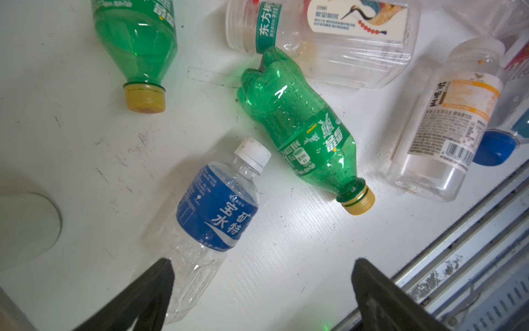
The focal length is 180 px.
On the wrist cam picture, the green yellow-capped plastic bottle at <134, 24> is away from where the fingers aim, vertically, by 115 mm up.
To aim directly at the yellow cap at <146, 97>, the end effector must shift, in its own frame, up.
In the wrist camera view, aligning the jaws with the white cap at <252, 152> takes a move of 8 mm to the left and 25 mm up.
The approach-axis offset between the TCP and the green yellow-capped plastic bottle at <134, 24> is 114 mm.
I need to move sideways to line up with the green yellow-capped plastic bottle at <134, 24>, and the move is 98 mm to the left.
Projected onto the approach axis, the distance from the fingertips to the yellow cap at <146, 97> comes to 104 mm.
